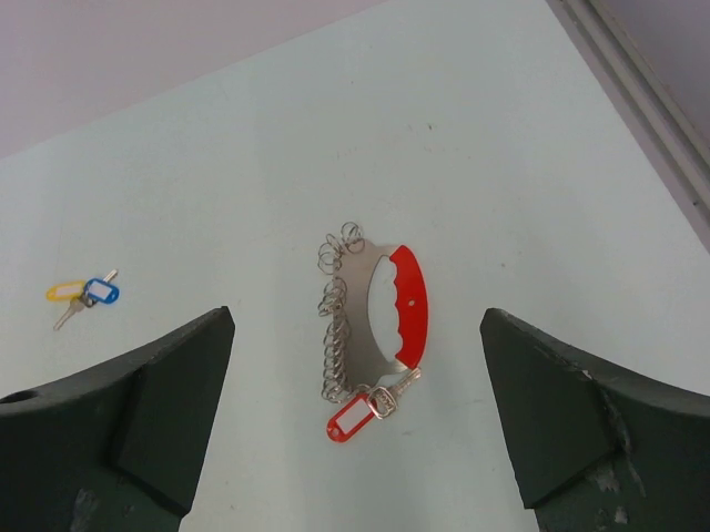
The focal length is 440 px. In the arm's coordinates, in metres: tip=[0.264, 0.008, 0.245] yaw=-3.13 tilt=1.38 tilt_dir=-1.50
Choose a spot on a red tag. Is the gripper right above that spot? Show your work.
Red tag: at (356, 412)
Spot straight below the gripper: (445, 417)
Gap right in the image ≈ -0.075 m
Gap up in the image ≈ 0.007 m
Image right, in the arm's axes = (cos(yaw), sin(yaw)) = (cos(-3.13), sin(-3.13)) = (-1.000, -0.012)
Image up, in the arm's axes = (-sin(yaw), cos(yaw)) = (0.012, -1.000)
Move = gap right · image right + gap up · image up = -0.075 · (-1.000, -0.012) + 0.007 · (0.012, -1.000) = (0.075, -0.006) m
Goal = tip + move = (0.264, 0.008) + (0.075, -0.006) = (0.339, 0.002) m
Distance to move = √(0.075² + (-0.006)²) = 0.075 m
Lined up (within 0.02 m)? 0.075 ≥ 0.02, so no
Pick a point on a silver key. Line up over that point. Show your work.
Silver key: at (383, 398)
Spot straight below the gripper: (445, 417)
Gap right in the image ≈ -0.051 m
Gap up in the image ≈ 0.018 m
Image right, in the arm's axes = (cos(yaw), sin(yaw)) = (cos(-3.13), sin(-3.13)) = (-1.000, -0.012)
Image up, in the arm's axes = (-sin(yaw), cos(yaw)) = (0.012, -1.000)
Move = gap right · image right + gap up · image up = -0.051 · (-1.000, -0.012) + 0.018 · (0.012, -1.000) = (0.051, -0.017) m
Goal = tip + move = (0.264, 0.008) + (0.051, -0.017) = (0.315, -0.009) m
Distance to move = √(0.051² + (-0.017)²) = 0.054 m
Lined up to begin with (within 0.02 m)? 0.054 ≥ 0.02, so no
